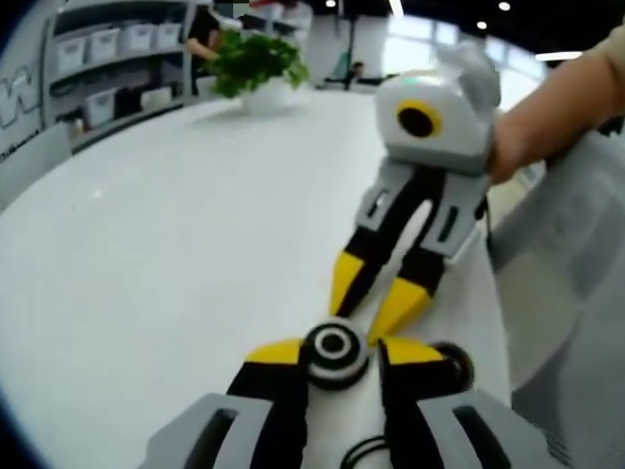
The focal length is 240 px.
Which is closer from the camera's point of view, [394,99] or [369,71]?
[394,99]

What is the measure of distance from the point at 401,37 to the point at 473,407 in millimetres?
5009

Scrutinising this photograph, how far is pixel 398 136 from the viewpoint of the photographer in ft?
0.461

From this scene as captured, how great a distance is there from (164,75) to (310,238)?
2.851 meters

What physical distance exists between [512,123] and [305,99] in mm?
1071

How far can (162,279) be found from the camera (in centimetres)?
18.1

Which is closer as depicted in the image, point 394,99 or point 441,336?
point 394,99

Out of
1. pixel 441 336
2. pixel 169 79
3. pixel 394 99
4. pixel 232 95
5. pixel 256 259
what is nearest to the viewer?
pixel 394 99

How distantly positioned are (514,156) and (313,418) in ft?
0.799

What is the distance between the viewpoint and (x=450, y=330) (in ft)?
0.490

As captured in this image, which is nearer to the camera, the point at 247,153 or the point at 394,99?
the point at 394,99

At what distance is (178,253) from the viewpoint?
20.8 cm

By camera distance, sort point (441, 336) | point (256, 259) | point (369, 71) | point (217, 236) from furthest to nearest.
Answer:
1. point (369, 71)
2. point (217, 236)
3. point (256, 259)
4. point (441, 336)

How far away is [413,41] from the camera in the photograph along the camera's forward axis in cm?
312.9

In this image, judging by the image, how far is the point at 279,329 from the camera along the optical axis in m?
0.156

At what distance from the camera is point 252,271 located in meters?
0.196

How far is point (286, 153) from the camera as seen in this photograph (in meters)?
0.413

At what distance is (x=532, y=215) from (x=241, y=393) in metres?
0.300

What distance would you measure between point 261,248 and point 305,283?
0.056m

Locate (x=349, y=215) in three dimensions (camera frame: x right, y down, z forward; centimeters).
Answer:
(4.1, -2.1, 26.4)

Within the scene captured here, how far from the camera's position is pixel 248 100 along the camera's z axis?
2.260 feet

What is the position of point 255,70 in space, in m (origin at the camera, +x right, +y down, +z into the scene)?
(-0.183, -0.482, 0.597)

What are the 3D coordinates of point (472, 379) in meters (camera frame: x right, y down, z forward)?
(0.091, 0.088, 0.102)
